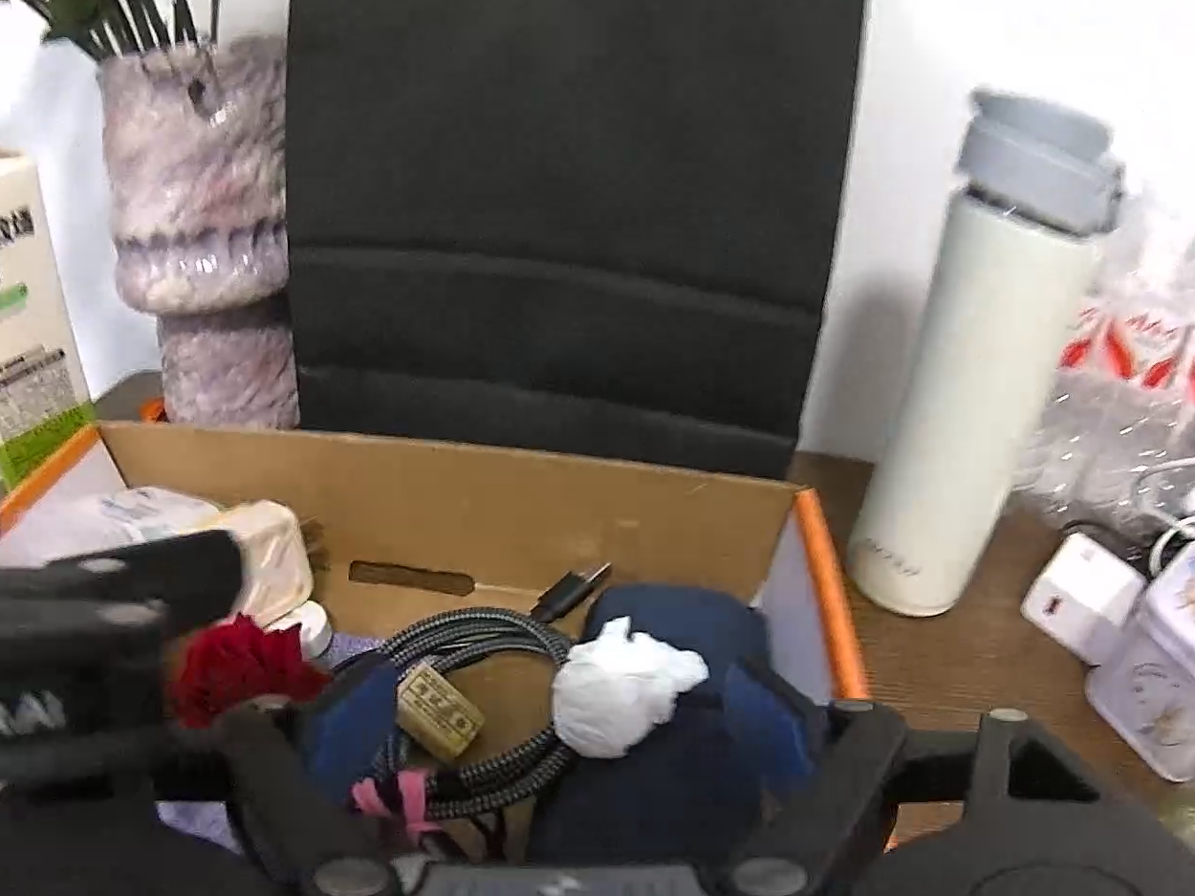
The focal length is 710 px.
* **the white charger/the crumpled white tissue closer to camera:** crumpled white tissue
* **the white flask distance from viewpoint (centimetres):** 24
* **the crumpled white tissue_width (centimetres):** 4
